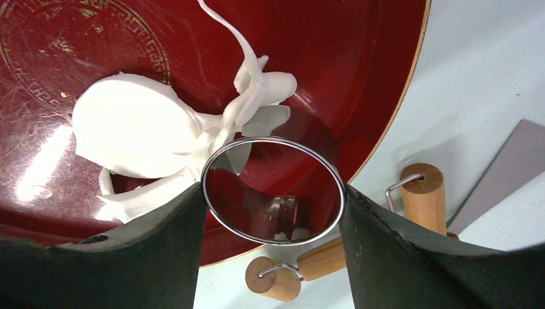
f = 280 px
Determine whether pixel 322,91 or pixel 493,240 is closer to the camera.
pixel 322,91
Find the depth of pixel 175,150. Give it in centimetres.
16.0 cm
From the camera's point of view, is pixel 84,207 more than 7 cm away? Return a boolean.
true
How far is pixel 441,92 from me, looking through this camera (centimetres)?
17.6 cm
Who is nearer to the camera, pixel 200,74 or pixel 285,167?
pixel 200,74
